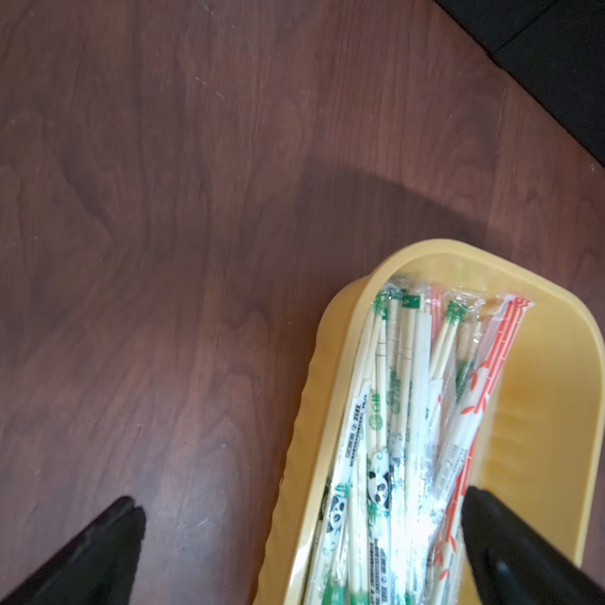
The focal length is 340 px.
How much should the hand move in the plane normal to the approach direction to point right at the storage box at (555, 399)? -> The in-plane displacement from the gripper axis to the storage box at (555, 399) amounts to 5.9 in to the right and 2.1 in down.
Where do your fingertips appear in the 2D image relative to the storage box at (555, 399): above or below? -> The fingertips appear below the storage box at (555, 399) in the 2D image.
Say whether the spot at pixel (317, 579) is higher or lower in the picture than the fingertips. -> In the picture, the spot at pixel (317, 579) appears lower than the fingertips.
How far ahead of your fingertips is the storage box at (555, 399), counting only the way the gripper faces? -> The forward distance from the fingertips along the gripper's axis to the storage box at (555, 399) is 3.9 in.
